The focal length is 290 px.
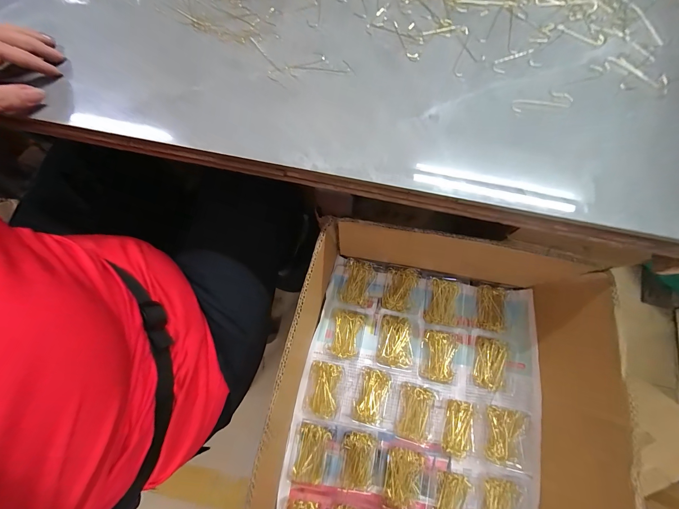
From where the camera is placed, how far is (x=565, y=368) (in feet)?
1.19

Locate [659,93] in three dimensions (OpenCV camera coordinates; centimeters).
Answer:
(32.5, -16.3, 29.3)

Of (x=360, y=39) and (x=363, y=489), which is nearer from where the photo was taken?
(x=360, y=39)

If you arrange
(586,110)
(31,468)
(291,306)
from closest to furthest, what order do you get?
1. (31,468)
2. (586,110)
3. (291,306)

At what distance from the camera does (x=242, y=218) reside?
83.8cm

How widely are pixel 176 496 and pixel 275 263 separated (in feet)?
2.61

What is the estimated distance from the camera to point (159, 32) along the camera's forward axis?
330 mm

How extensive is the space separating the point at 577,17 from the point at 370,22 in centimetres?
22.7

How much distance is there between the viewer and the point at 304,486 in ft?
1.35

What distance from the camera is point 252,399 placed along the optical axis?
3.123 feet

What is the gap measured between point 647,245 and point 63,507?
48.5 cm

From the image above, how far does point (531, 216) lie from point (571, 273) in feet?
0.46

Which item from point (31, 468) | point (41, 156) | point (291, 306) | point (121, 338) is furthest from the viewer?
point (291, 306)

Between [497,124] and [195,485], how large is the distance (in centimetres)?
121.0

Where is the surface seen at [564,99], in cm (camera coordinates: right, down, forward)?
(22.7, -15.7, 29.1)

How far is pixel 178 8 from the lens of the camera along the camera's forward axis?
0.32 meters

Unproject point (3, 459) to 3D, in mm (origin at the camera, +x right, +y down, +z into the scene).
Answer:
(-158, 96, 136)

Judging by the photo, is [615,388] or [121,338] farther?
[615,388]

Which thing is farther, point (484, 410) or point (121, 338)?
point (484, 410)

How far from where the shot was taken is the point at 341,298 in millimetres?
471

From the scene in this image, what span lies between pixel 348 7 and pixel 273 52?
0.10 m

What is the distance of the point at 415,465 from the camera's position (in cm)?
39.8

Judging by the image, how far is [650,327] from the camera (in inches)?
39.34
